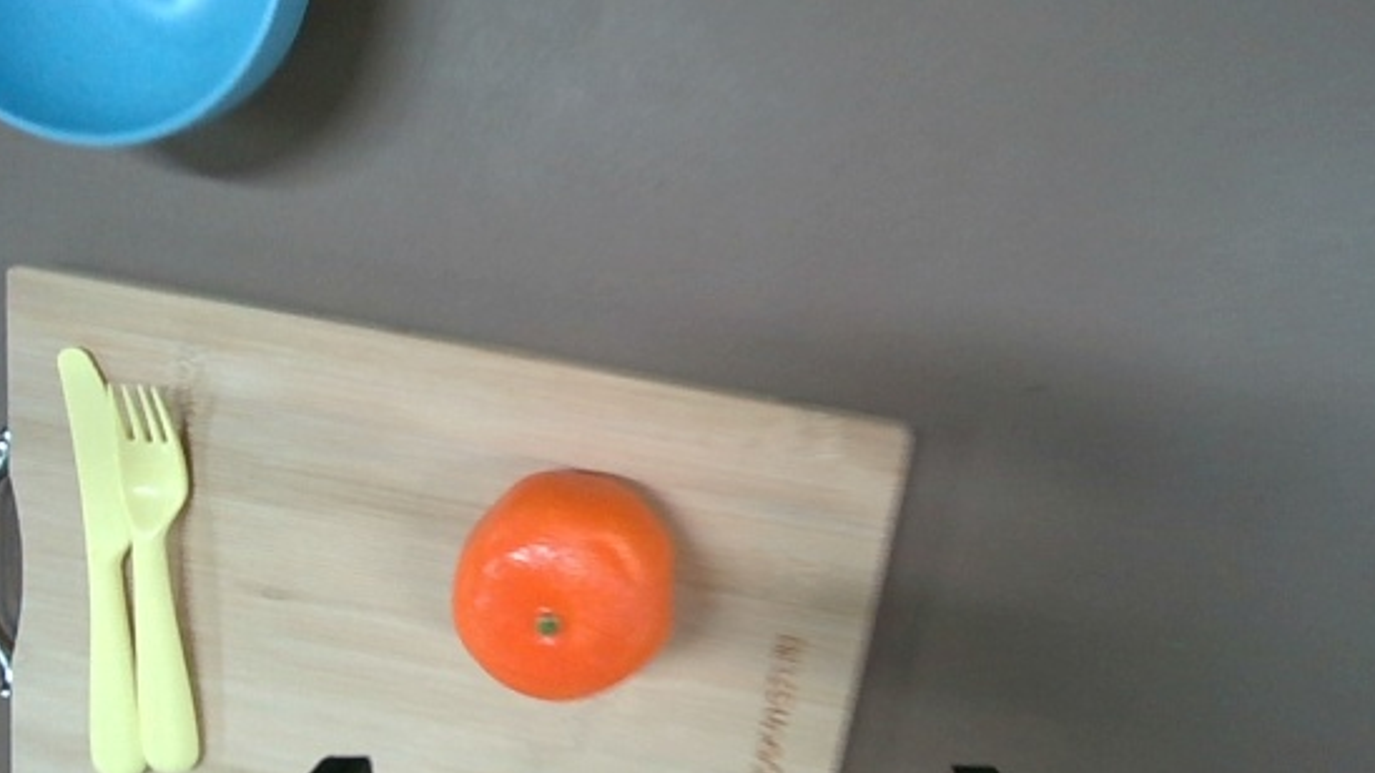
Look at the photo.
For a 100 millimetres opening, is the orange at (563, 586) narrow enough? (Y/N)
Y.
